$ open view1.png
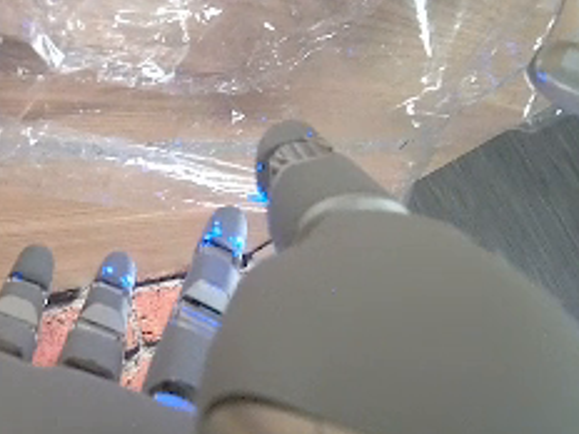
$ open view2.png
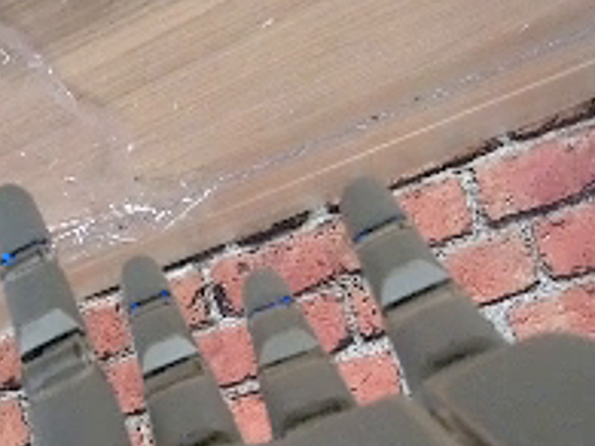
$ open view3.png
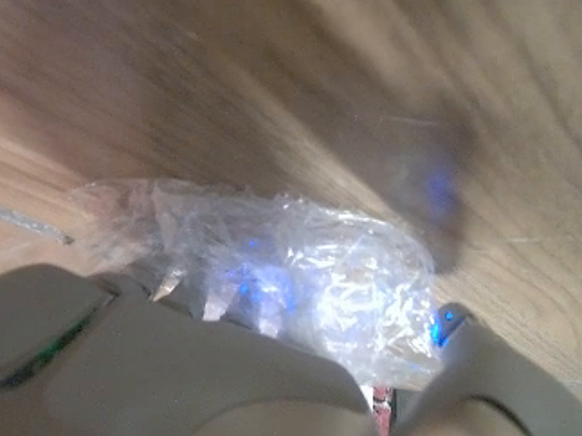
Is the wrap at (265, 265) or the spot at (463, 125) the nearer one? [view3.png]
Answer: the spot at (463, 125)
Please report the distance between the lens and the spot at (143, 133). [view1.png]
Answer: 296 mm
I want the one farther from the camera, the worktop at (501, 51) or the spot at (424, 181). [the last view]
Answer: the spot at (424, 181)
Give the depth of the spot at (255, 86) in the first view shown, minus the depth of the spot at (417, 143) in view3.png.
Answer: 218 mm
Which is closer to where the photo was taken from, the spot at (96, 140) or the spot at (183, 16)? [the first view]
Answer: the spot at (183, 16)
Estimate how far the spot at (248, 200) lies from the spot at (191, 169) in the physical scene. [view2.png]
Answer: 163 mm
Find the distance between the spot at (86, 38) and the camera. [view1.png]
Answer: 205 mm
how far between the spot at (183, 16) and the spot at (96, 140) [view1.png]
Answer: 93 mm
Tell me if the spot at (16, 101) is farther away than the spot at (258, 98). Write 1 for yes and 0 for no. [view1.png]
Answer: 0
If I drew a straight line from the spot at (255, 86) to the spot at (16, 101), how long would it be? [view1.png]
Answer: 133 mm
